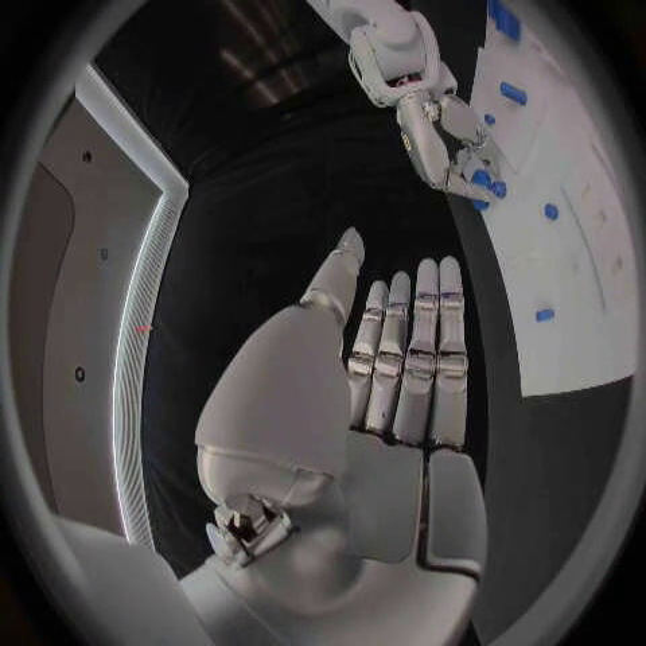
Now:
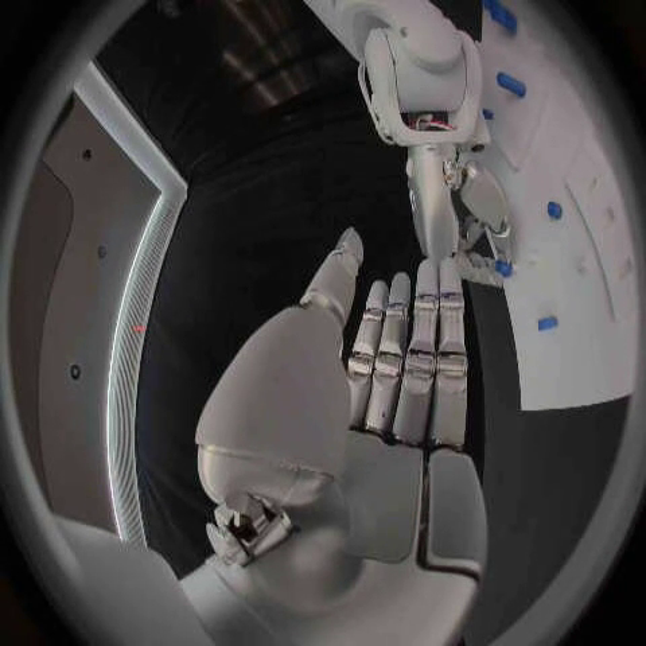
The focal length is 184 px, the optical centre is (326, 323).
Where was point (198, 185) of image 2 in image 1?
[199, 184]
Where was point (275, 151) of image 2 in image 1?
[275, 149]
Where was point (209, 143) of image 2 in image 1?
[208, 143]
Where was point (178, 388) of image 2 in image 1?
[182, 387]
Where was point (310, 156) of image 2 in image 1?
[310, 154]
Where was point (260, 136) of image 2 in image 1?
[259, 135]
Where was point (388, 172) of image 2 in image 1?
[388, 169]
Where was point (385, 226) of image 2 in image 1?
[386, 223]
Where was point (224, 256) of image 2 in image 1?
[226, 255]
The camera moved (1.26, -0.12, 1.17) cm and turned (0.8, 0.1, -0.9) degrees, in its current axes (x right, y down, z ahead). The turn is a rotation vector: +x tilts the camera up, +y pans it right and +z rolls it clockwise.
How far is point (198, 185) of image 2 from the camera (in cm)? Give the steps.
Match in image 1: (199, 184)
Lens distortion: too large to triangulate
Estimated depth ~ 116.1 cm
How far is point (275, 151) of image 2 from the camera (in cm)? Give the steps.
Match in image 1: (275, 149)
Lens distortion: too large to triangulate
Estimated depth ~ 100.1 cm
